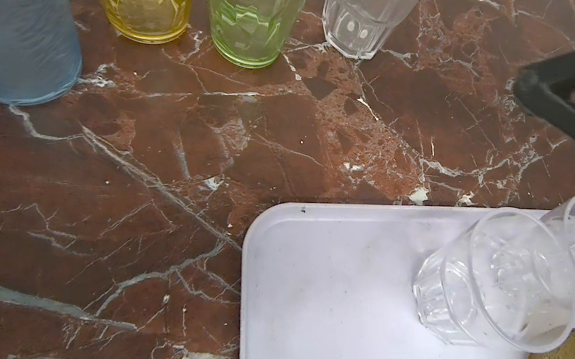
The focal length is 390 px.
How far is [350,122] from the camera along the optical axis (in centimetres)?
35.3

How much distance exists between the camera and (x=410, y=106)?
37.4cm

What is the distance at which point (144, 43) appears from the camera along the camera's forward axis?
0.341 m

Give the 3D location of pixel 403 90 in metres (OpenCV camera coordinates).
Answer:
(0.119, -0.085, 0.380)

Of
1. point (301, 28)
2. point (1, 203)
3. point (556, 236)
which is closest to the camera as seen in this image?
point (556, 236)

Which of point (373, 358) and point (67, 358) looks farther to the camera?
point (373, 358)

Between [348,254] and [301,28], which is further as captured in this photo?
[301,28]

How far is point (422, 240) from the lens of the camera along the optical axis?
31.6 cm

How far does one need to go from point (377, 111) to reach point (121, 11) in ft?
0.709

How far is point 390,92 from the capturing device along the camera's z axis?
37.6cm

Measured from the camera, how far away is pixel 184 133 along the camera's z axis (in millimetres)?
319

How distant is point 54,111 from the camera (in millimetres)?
307

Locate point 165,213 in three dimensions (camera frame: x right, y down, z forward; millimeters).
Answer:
(-79, 21, 294)

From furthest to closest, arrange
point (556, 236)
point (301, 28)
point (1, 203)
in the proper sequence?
point (301, 28) → point (1, 203) → point (556, 236)

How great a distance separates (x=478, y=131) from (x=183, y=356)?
32.3 cm

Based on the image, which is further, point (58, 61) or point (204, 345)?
point (58, 61)

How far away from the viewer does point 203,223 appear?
0.295m

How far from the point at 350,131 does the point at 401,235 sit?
0.098 metres

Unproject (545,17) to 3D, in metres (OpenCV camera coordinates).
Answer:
(0.363, -0.215, 0.484)

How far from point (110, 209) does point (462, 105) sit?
33.0 cm

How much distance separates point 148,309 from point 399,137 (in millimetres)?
238

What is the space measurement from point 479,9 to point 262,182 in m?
0.361

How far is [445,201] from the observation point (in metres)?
0.341
